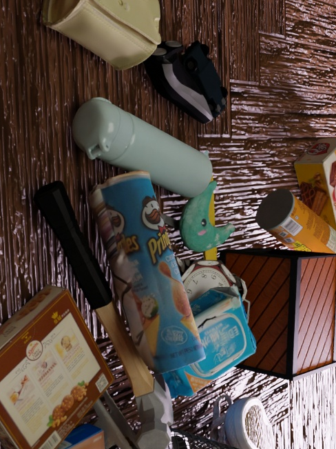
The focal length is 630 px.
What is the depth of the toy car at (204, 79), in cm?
89.3
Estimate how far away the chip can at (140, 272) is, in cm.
73.2
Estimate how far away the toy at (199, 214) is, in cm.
88.6
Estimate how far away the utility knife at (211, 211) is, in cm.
92.8
